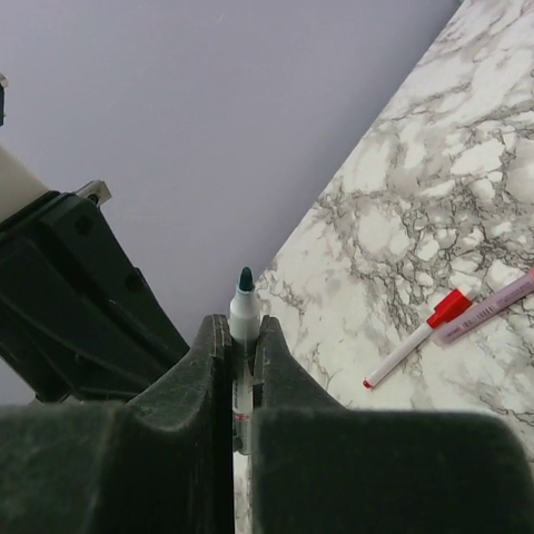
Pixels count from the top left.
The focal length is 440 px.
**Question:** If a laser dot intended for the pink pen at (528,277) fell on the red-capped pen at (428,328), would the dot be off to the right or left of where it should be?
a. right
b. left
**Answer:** b.

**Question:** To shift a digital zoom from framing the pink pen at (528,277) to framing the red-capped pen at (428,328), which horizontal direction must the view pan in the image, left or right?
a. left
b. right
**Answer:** a.

